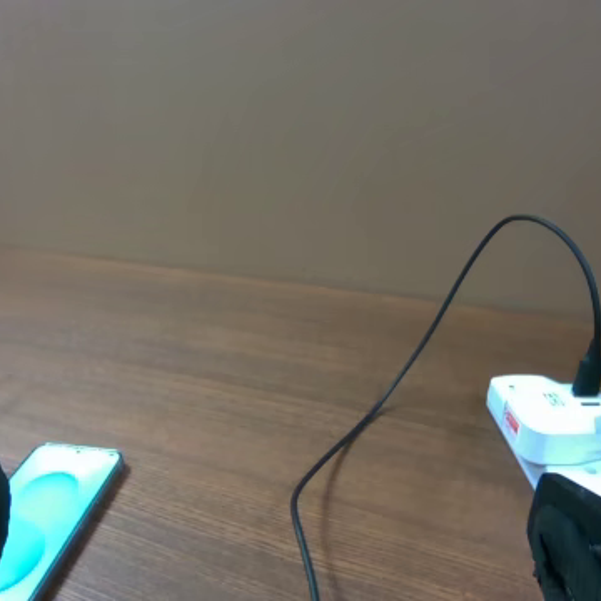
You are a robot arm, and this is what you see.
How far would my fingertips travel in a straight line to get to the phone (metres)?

I estimate 0.306 m.

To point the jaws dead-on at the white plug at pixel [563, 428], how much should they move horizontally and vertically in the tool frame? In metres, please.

Move the gripper 0.172 m to the right and 0.130 m down.

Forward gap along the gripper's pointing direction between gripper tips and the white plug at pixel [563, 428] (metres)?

About 0.187 m along the axis.

